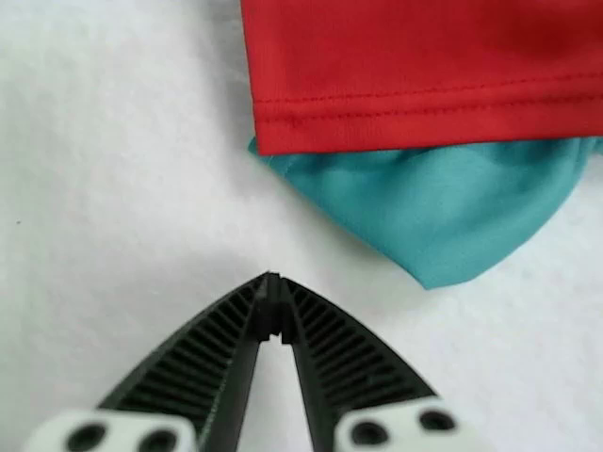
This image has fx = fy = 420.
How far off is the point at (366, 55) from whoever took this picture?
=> Roughly 16.4 centimeters.
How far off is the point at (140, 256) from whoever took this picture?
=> Roughly 17.5 centimeters.
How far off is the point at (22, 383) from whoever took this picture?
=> Roughly 17.1 centimeters.
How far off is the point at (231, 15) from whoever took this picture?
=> Roughly 18.2 centimeters.
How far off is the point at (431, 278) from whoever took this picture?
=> Roughly 16.0 centimeters.
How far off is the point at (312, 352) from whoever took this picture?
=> Roughly 10.0 centimeters.
